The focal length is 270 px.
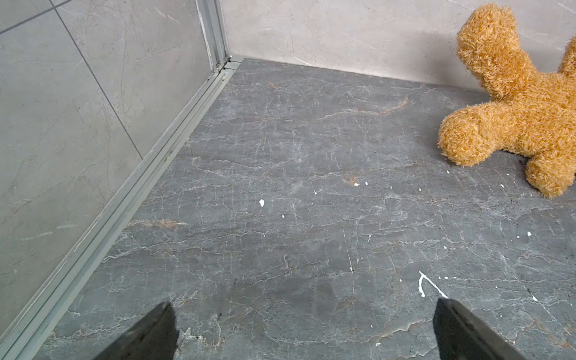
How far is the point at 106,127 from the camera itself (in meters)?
0.381

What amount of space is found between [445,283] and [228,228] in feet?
0.809

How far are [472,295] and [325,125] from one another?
285mm

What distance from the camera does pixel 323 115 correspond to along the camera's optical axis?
442 millimetres

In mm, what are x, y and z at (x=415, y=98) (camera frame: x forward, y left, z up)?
(464, -235, 141)

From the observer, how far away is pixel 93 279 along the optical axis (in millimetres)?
295

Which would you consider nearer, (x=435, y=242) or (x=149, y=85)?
(x=435, y=242)

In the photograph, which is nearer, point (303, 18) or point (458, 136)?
point (458, 136)

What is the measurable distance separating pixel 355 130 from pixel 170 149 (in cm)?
28.5

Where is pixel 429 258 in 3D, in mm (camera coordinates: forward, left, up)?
(287, -158, -82)

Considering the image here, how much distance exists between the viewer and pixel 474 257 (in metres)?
0.284

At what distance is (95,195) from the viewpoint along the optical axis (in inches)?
15.23

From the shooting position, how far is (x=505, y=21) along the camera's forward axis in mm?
313

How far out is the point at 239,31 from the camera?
22.34 inches

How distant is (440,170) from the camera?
36.0 centimetres

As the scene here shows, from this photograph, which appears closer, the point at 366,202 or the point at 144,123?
the point at 366,202

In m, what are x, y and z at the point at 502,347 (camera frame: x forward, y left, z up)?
(0.069, -0.058, -0.042)

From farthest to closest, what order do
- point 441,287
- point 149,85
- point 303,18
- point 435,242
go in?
1. point 303,18
2. point 149,85
3. point 435,242
4. point 441,287

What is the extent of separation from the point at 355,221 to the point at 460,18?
1.298 ft

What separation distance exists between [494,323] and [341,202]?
7.45 inches

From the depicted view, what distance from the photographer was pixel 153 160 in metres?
0.448

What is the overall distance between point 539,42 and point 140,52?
0.657 meters

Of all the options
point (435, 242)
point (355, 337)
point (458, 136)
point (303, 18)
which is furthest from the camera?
point (303, 18)
